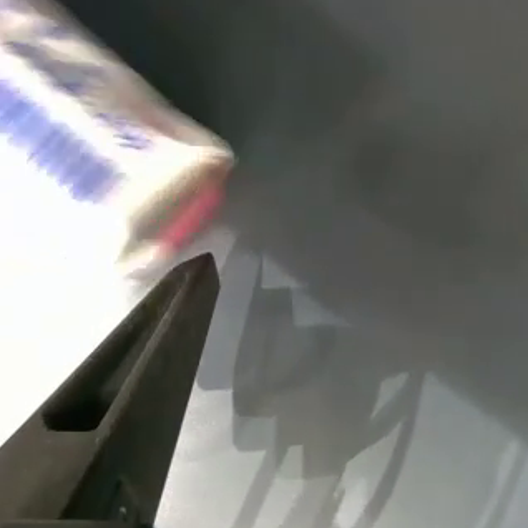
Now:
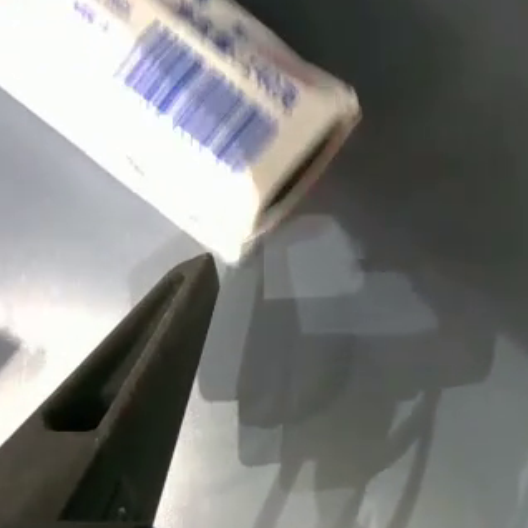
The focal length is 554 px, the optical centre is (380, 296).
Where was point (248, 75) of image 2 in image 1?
[97, 122]
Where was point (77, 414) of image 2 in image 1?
on the gripper
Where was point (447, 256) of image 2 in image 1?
[356, 287]
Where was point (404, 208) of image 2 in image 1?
[311, 237]
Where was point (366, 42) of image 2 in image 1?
[276, 63]
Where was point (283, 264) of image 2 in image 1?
hidden
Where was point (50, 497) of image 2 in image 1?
on the gripper
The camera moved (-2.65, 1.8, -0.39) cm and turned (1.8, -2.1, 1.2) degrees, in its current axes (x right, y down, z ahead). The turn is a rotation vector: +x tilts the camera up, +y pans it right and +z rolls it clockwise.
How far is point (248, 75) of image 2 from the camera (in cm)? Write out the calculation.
Match in image 1: (97, 122)
Lens distortion: small
Corrected for the turn = (97, 122) rotated by (-1.8, 2.1, -1.2) degrees = (121, 149)
Parallax in x = 121 - 248 = -127 px
Pixels from centre = 121 - 380 = -259 px
Depth = (focal length * move right - pixels from centre * move ahead) / parallax = (554 * (-2.65) - (-259) * (-0.39)) / (-127) = (-1468.1 - 101.01) / (-127) = -1569.11 / (-127) = 12.4 cm
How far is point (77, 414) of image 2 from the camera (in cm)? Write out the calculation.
Match in image 1: it moves with the camera, so can't triangulate
Estimated depth ~ 8.6 cm
